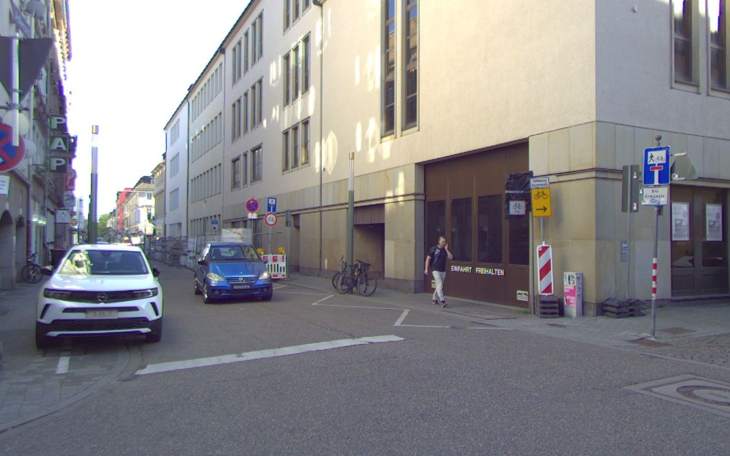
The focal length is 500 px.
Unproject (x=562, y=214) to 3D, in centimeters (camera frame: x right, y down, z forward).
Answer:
(442, -28, 1137)

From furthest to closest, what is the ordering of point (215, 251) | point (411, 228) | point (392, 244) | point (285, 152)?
point (285, 152) > point (392, 244) > point (411, 228) > point (215, 251)

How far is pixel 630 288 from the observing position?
36.8ft

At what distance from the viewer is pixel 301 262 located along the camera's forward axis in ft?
81.5

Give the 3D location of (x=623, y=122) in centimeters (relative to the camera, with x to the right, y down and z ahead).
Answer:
(571, -224, 1120)

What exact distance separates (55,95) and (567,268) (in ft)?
121

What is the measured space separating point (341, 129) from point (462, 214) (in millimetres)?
6391

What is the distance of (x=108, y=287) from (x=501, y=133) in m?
9.71

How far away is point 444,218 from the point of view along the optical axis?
15.8m

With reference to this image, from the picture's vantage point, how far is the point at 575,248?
11.1 meters

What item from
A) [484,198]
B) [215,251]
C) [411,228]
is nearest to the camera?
[484,198]

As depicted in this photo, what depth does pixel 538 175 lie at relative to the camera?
11.5m

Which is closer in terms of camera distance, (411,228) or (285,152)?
(411,228)

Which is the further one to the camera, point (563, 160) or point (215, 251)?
point (215, 251)

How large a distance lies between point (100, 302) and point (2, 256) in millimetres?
11198

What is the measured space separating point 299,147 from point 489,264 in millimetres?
13779

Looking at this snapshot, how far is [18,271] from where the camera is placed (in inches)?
720

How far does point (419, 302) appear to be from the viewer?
1282 cm

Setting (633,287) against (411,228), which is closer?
(633,287)

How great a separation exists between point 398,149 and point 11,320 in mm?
11804

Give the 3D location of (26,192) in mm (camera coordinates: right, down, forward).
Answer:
(-12927, -1301, 19099)

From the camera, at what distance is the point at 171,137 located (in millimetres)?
62748

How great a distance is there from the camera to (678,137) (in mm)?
12001
